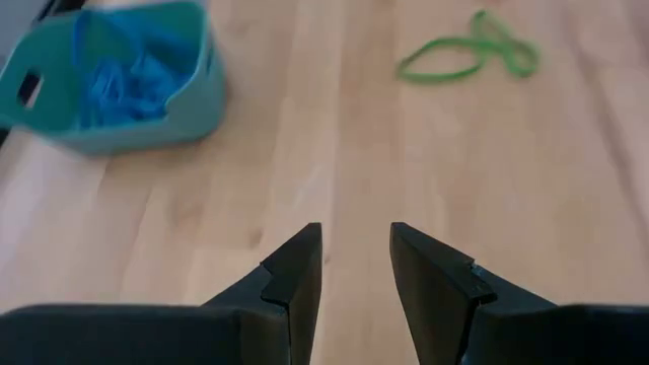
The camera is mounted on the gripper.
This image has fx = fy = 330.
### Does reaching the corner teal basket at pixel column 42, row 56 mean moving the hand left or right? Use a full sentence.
To line up with the corner teal basket at pixel column 42, row 56, the gripper must shift left.

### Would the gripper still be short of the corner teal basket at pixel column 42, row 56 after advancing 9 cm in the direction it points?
Yes

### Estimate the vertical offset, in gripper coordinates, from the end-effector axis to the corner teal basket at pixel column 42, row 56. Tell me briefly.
Move the gripper 6.4 cm up.

